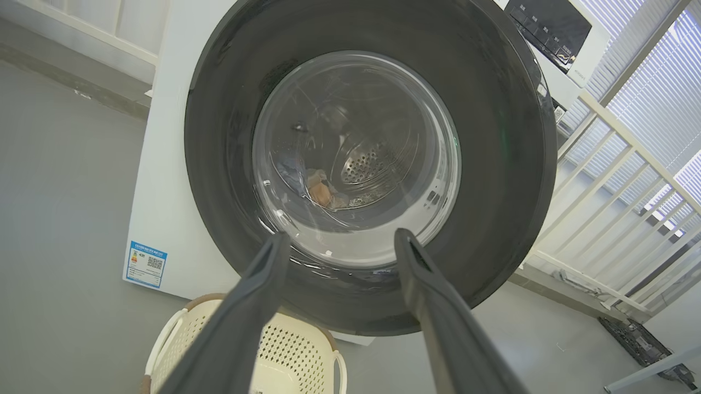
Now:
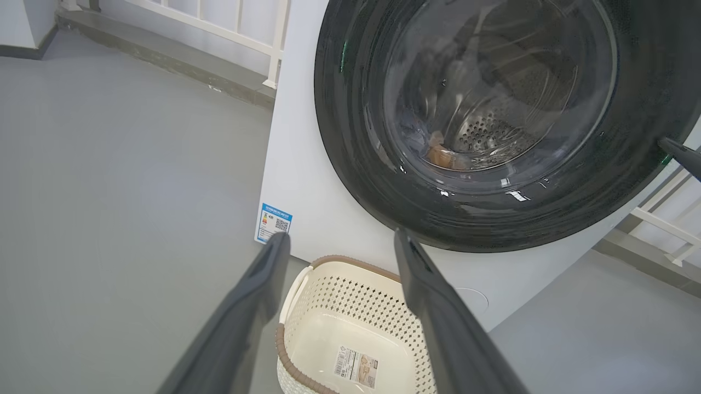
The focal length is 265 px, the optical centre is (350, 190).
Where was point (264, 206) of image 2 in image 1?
[133, 243]
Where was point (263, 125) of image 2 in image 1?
[142, 142]
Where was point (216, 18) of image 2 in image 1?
[90, 16]
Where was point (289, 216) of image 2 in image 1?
[163, 254]
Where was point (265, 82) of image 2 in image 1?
[148, 92]
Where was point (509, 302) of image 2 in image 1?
hidden
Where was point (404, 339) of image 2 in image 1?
[288, 366]
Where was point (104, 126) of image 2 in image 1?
out of view
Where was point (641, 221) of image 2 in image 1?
hidden
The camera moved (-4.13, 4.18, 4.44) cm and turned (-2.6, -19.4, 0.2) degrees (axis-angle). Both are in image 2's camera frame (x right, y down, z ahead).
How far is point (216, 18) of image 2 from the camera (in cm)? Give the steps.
Match in image 1: (90, 16)
Lens distortion: too large to triangulate
Estimated depth ≈ 101.9 cm
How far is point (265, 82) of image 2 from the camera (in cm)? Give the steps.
Match in image 1: (148, 92)
Lens distortion: small
With the camera's turn undone = (148, 92) rotated by (2.6, 19.4, -0.2) degrees = (262, 96)
Disparity in y = 96 − 82 = 14 px
Pixels from centre = 96 − 190 = -94 px
Depth = (focal length × move down − pixels from centre × move ahead) / disparity = (265 × 4.18 − (-94) × 4.44) / 14 = (1107.7 − (-417.36)) / 14 = 1525.06 / 14 = 108.9 cm
